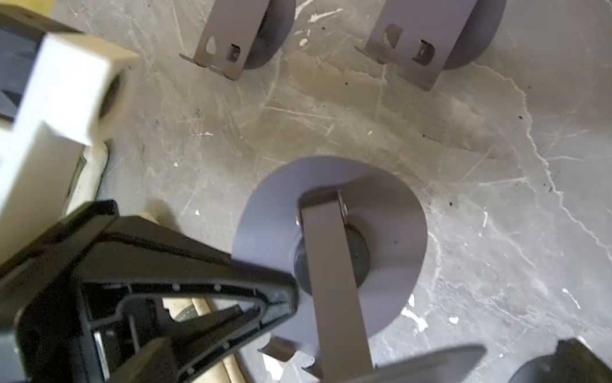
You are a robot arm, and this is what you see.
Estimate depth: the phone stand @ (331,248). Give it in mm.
The depth is 143 millimeters.
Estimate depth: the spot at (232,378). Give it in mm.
The depth is 315 millimeters.
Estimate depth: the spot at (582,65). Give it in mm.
The depth is 211 millimeters.
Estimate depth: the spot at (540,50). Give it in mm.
The depth is 222 millimeters.
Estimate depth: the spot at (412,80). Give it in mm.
The depth is 249 millimeters.
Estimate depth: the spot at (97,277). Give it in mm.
The depth is 146 millimeters.
